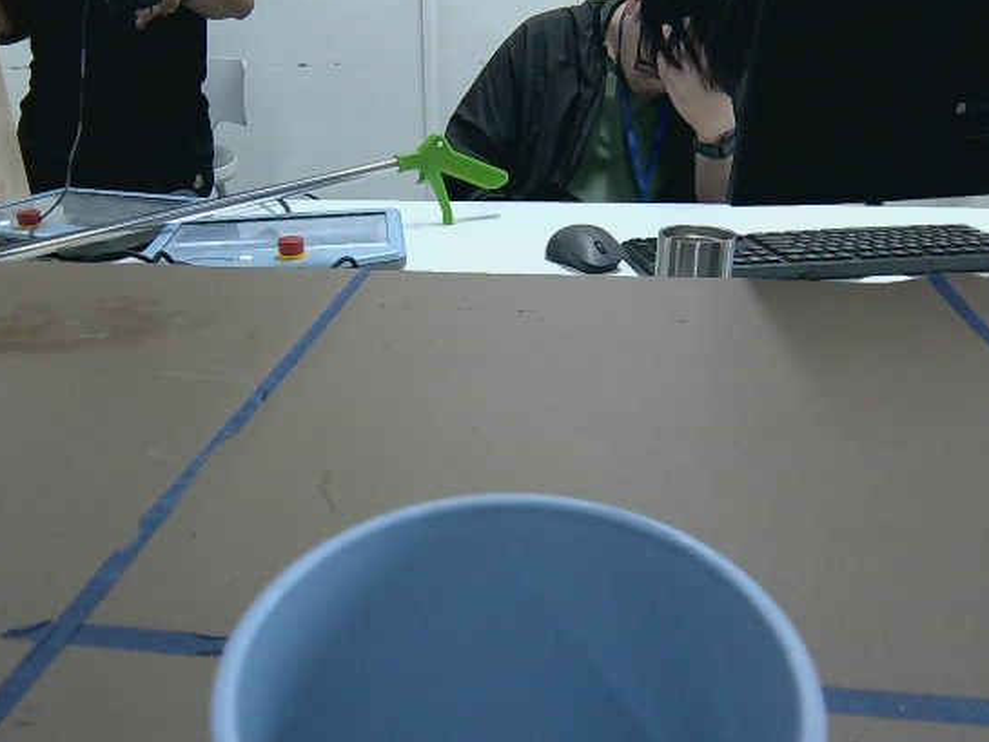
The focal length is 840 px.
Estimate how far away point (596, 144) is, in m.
1.428
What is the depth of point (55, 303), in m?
0.577
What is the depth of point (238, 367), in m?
0.474
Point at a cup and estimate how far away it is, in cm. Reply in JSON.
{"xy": [487, 661], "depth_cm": 15.3}
